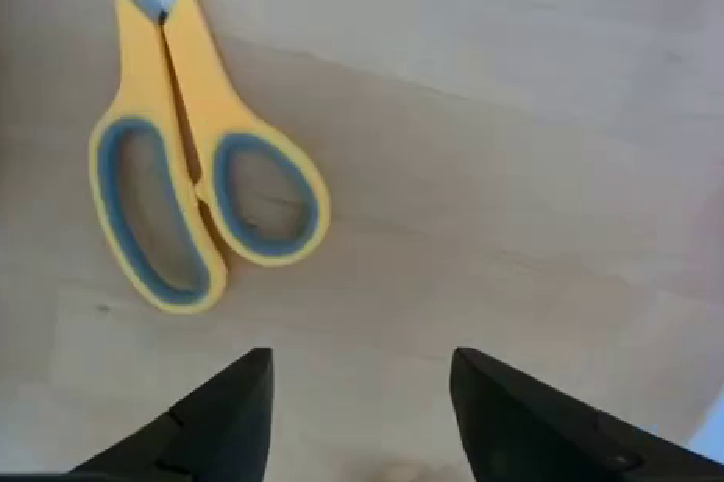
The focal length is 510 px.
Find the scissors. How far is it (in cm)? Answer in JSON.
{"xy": [173, 77], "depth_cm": 15.6}
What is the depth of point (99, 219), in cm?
17.8
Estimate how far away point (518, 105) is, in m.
0.160
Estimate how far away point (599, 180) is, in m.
0.169
